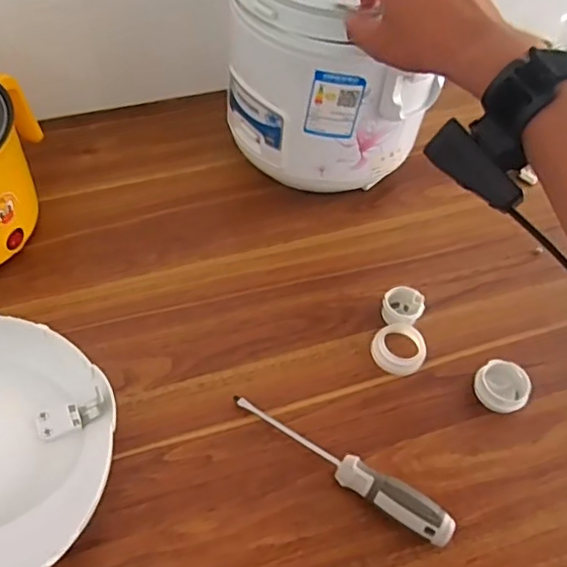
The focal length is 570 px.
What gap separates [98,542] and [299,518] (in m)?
0.15

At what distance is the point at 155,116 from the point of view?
672mm

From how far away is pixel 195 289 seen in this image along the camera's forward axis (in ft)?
1.75

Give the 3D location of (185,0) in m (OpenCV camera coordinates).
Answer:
(-0.127, -0.362, 0.723)

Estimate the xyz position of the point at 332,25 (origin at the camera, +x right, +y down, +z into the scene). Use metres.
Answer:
(0.040, -0.214, 0.476)

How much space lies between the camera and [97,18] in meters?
0.70

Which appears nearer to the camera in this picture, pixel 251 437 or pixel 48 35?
pixel 251 437

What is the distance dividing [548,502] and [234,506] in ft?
0.78

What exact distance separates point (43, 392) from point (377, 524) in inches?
10.65

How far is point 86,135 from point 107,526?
43.7 centimetres

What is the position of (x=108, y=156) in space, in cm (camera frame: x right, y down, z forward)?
(-19.9, -14.4, 63.4)

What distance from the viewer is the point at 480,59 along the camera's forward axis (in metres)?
0.37

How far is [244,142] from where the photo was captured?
23.36 inches

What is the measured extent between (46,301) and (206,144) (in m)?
0.25

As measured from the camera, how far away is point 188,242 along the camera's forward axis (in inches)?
22.06

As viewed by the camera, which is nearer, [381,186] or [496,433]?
[496,433]

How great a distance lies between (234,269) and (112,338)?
133 millimetres

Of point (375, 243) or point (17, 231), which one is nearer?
point (17, 231)

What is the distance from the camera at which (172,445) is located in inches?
17.37

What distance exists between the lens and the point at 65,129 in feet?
2.12

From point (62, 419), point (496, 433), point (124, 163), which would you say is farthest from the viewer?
point (124, 163)

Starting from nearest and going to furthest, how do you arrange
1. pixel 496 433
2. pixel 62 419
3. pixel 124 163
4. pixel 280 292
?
pixel 62 419, pixel 496 433, pixel 280 292, pixel 124 163

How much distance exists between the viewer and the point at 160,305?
518mm
